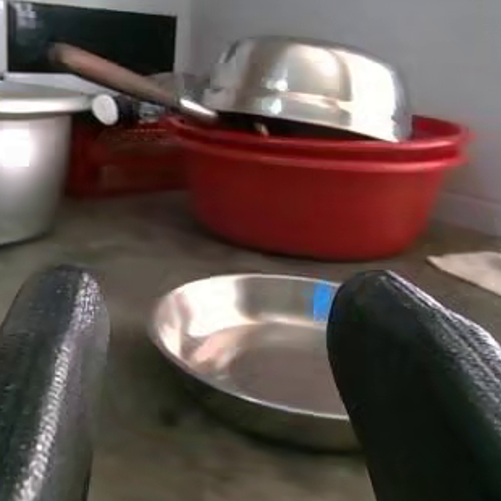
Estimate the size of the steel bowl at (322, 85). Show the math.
Physical span ≈ 17.0 cm
Edges: (215, 66), (406, 100)
Span in pixels = sqrt((406 - 215)^2 + (100 - 66)^2) = 194 px
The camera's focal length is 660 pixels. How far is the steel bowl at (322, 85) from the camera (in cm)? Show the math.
Depth = focal length * physical span / span in pixels = 660 * 17.0 / 194 = 57.8 cm
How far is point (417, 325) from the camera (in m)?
0.080
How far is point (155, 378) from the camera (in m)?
0.344
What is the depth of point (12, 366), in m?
0.070
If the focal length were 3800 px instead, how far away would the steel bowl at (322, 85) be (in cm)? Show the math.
Depth = focal length * physical span / span in pixels = 3800 * 17.0 / 194 = 333.0 cm
